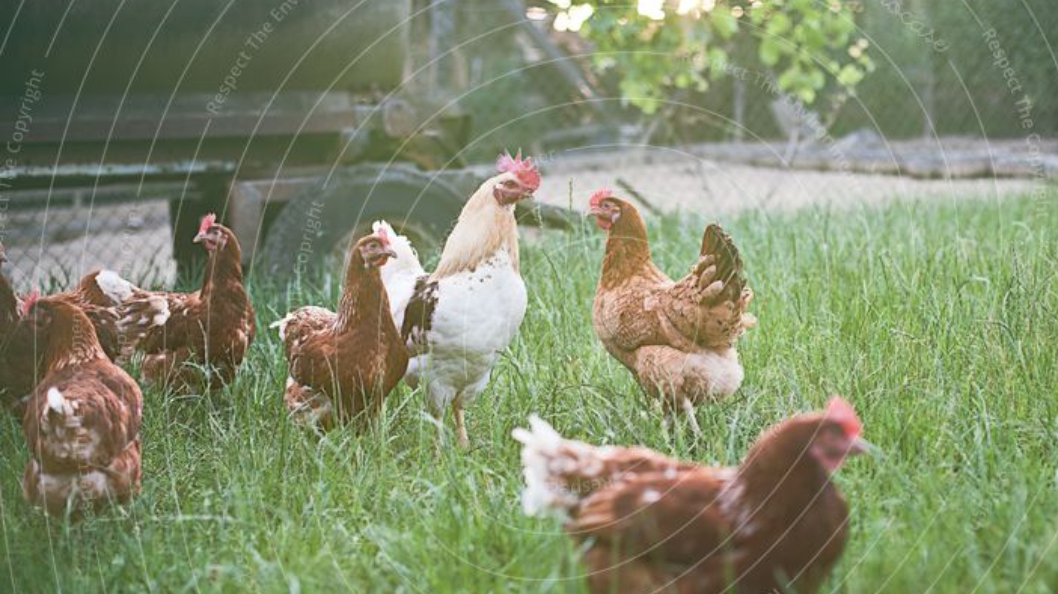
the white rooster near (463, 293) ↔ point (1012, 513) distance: 1.00 meters
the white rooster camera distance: 2.89 meters
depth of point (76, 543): 2.60 meters
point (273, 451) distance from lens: 2.80 meters
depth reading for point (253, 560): 2.57 meters
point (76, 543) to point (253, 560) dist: 0.29 meters
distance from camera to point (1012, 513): 2.57 meters
